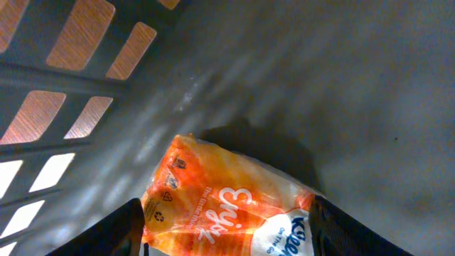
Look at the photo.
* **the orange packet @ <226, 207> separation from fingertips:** 0.6 cm
